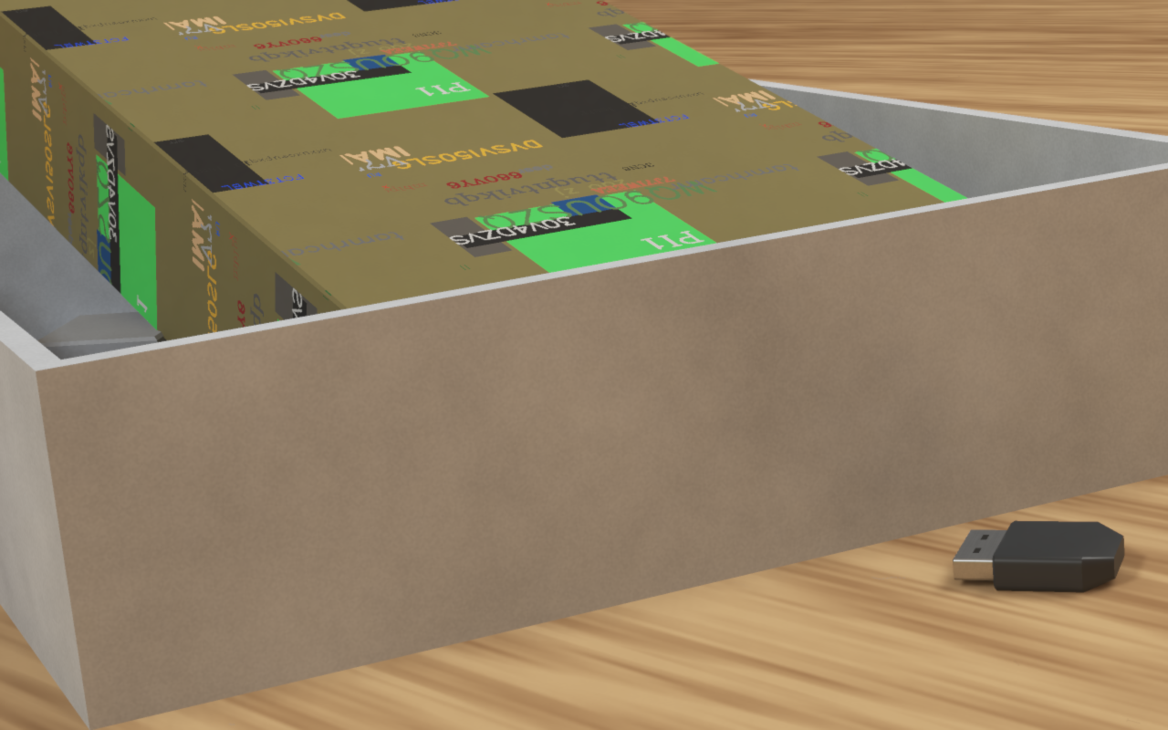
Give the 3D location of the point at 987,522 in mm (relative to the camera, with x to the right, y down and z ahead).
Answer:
(94, 37, 562)

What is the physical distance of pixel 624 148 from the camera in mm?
666

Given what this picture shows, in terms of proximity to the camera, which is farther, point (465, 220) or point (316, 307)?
point (465, 220)

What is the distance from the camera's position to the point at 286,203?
615 millimetres

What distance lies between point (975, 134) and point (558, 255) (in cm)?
15.5

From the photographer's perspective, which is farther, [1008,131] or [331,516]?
[1008,131]

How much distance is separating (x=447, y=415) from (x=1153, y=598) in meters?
0.152

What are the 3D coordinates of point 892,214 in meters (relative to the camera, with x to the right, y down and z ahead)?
(0.070, -0.034, 0.544)

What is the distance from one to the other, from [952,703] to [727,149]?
25.1 centimetres

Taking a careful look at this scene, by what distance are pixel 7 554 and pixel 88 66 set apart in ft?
0.662

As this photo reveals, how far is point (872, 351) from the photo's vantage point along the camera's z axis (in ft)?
1.787

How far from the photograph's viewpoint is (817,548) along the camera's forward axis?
54.8cm

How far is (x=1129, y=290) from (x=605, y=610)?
0.151 m

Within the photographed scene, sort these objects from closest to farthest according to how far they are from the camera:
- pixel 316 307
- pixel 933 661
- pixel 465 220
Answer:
pixel 933 661, pixel 316 307, pixel 465 220

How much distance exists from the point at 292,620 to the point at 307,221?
140 millimetres

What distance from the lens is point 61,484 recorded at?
1.555 feet

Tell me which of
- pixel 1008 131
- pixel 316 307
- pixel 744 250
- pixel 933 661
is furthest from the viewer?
pixel 1008 131

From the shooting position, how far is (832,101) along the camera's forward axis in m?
0.761

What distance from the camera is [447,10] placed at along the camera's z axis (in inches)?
30.28

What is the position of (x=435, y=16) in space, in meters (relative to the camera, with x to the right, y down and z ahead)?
(-0.047, -0.111, 0.762)

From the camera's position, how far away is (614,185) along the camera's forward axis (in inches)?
25.22

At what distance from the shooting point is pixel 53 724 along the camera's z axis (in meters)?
0.491

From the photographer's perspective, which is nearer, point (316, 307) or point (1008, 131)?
point (316, 307)
